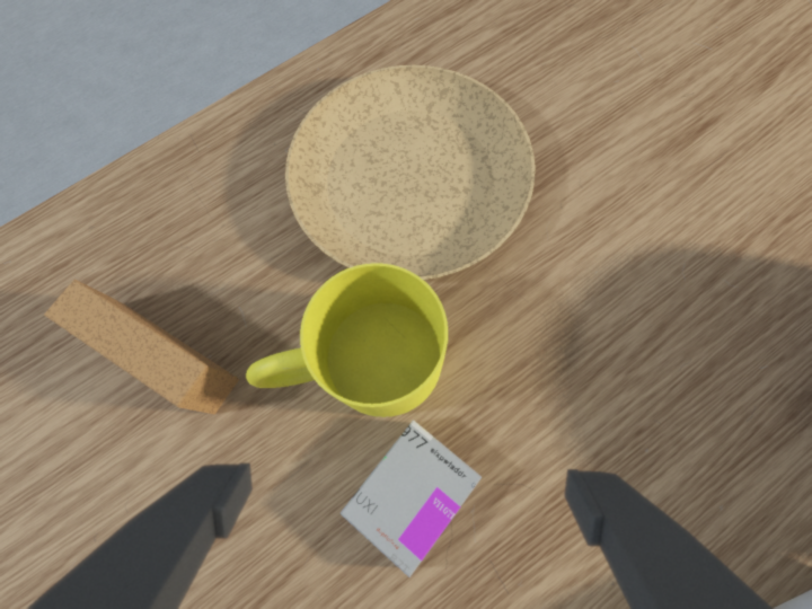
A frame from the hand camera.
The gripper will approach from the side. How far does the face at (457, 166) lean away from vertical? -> About 90°.
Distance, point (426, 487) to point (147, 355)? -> About 0.163 m.
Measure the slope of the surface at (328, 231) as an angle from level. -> About 33°.
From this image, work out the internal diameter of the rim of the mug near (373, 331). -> About 0.069 m.
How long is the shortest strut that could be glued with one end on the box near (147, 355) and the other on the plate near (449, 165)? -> About 0.091 m.
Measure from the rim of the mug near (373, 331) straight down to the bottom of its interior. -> About 0.060 m.
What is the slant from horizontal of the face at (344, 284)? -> About 90°.
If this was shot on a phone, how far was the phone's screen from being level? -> About 18°.
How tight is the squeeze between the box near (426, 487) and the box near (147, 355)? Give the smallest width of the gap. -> About 0.097 m.
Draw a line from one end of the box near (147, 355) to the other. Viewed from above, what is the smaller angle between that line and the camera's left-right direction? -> About 31°.
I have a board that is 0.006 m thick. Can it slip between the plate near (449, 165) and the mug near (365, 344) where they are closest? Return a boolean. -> True
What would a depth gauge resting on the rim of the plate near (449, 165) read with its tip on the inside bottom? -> About 0.018 m.
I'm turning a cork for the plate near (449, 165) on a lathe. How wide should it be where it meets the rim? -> About 0.159 m.
